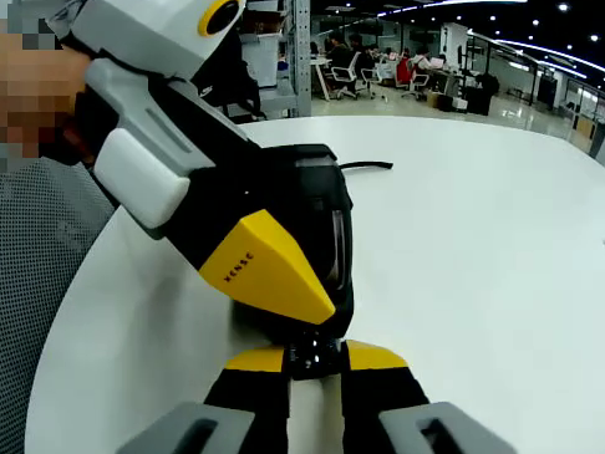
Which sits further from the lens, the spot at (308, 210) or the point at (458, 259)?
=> The point at (458, 259).
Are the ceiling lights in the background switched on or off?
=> Switched on
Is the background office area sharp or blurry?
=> Blurry
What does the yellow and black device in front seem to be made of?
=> Mostly hard plastic
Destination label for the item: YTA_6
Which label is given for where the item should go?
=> The item should go to YTA_6.
